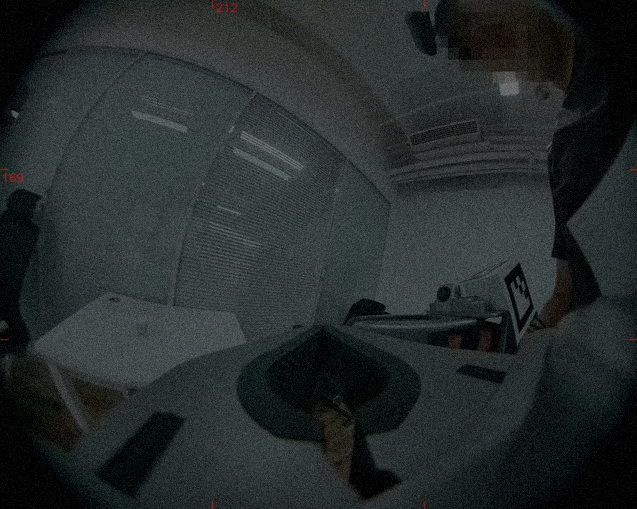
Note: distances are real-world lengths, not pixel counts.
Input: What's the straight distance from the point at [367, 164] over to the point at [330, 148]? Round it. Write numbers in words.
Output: sixty-one centimetres
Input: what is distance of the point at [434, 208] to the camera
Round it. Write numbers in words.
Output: one hundred seventy-seven centimetres
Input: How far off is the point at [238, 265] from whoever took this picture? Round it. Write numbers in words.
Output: eighty-eight centimetres
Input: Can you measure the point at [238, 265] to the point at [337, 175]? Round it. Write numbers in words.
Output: one hundred twenty centimetres
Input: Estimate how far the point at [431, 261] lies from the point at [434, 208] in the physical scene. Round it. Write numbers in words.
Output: seventy-eight centimetres
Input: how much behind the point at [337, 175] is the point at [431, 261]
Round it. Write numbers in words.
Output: twenty-eight centimetres
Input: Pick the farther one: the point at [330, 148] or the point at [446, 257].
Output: the point at [446, 257]
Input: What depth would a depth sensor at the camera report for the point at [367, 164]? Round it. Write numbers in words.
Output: one hundred sixty-four centimetres
